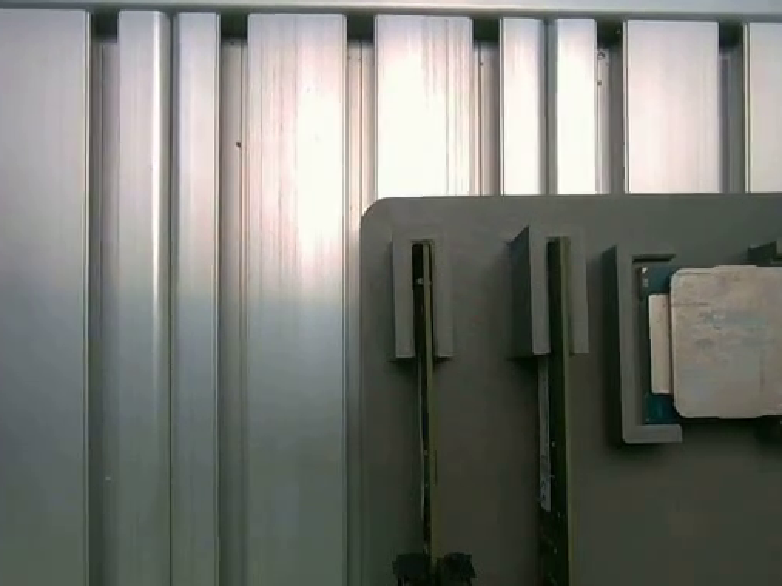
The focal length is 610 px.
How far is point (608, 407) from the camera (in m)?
0.180
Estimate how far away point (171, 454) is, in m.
0.187
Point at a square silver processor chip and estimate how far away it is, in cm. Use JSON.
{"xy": [734, 316], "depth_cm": 17.0}
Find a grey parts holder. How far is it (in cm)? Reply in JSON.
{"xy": [714, 542], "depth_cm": 18.2}
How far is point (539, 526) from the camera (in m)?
0.180
